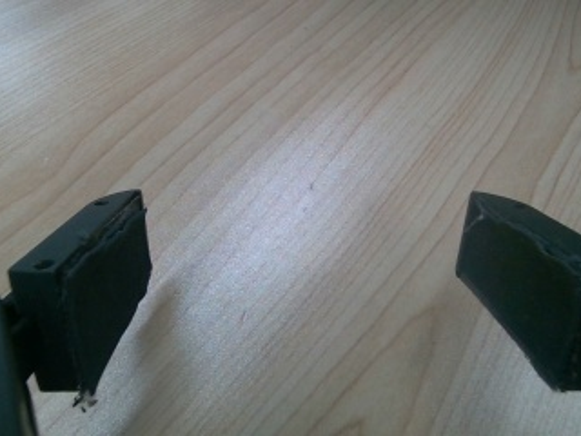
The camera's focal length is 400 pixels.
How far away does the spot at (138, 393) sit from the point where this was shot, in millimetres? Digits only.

103

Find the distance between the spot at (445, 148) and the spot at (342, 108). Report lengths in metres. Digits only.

0.043

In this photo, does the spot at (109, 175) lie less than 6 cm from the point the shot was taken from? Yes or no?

no

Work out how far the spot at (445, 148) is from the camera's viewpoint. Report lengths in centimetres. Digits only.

15.3

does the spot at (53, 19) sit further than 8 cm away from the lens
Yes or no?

yes

